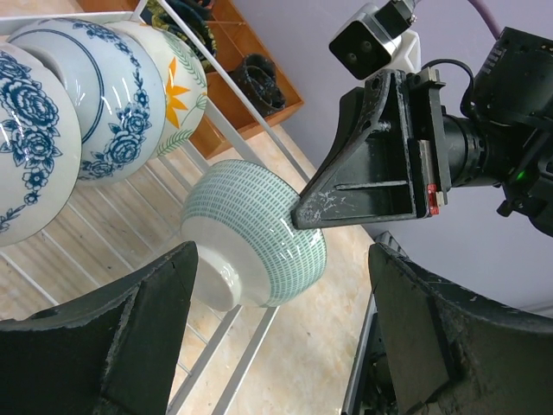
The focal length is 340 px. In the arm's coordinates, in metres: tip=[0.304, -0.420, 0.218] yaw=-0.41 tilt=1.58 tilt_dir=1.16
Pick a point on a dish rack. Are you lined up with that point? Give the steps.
Dish rack: at (112, 229)
Spot straight below the gripper: (123, 356)
Error right in the image: about -0.044 m
Error up in the image: about 0.102 m
Image right, in the arm's axes = (cos(yaw), sin(yaw)) = (cos(-0.41), sin(-0.41)) = (0.917, -0.399)
Image up, in the arm's axes = (-sin(yaw), cos(yaw)) = (0.399, 0.917)
Move = error right * image right + error up * image up = -0.044 * (0.917, -0.399) + 0.102 * (0.399, 0.917) = (0.000, 0.111) m
New position = tip + move = (0.304, -0.420) + (0.000, 0.111) = (0.304, -0.309) m
Distance to move = sqrt(0.000^2 + 0.111^2) = 0.111 m
Lined up (within 0.02 m)? 0.111 >= 0.02, so no
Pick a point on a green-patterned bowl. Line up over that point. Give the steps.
Green-patterned bowl: at (257, 261)
Spot straight below the gripper: (123, 356)
Error right in the image: about 0.018 m
Error up in the image: about 0.022 m
Image right, in the arm's axes = (cos(yaw), sin(yaw)) = (cos(-0.41), sin(-0.41)) = (0.917, -0.399)
Image up, in the arm's axes = (-sin(yaw), cos(yaw)) = (0.399, 0.917)
Move = error right * image right + error up * image up = 0.018 * (0.917, -0.399) + 0.022 * (0.399, 0.917) = (0.025, 0.013) m
New position = tip + move = (0.304, -0.420) + (0.025, 0.013) = (0.329, -0.407) m
Distance to move = sqrt(0.025^2 + 0.013^2) = 0.028 m
Lined up already (within 0.02 m)? 0.028 >= 0.02, so no
